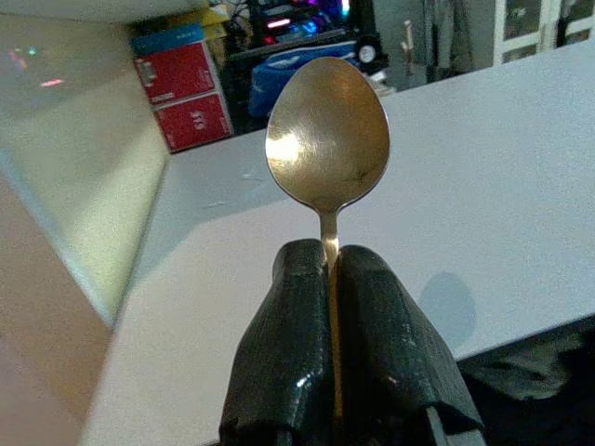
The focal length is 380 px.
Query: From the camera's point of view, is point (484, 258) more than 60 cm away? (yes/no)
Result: No.
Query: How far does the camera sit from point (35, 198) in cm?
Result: Around 31.0 cm.
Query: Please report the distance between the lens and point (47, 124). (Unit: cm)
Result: Around 36.4 cm.
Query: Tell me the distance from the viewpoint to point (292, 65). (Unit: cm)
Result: Around 85.9 cm.
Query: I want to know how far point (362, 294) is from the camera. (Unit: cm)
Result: Around 7.3 cm.
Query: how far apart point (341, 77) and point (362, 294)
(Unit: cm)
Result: Around 8.1 cm.
